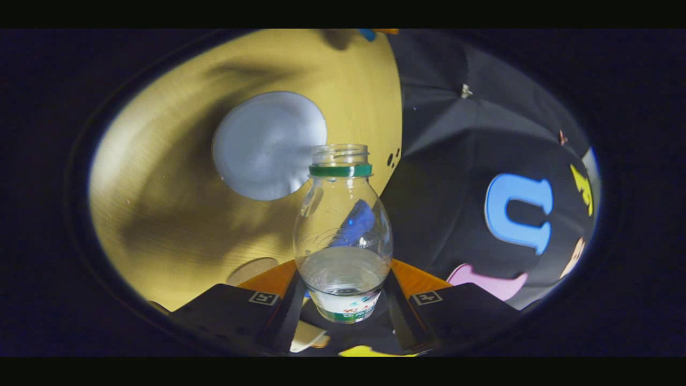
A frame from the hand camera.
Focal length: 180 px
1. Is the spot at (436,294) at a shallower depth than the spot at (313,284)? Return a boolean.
true
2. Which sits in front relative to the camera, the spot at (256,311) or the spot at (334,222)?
the spot at (256,311)
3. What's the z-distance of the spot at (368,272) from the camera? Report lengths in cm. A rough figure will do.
~10 centimetres
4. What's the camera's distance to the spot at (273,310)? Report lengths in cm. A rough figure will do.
~7 centimetres
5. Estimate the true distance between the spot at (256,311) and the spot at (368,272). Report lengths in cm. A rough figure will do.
~7 centimetres
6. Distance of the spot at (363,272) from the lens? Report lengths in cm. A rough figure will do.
~10 centimetres
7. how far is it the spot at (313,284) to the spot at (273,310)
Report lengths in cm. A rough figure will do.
~4 centimetres
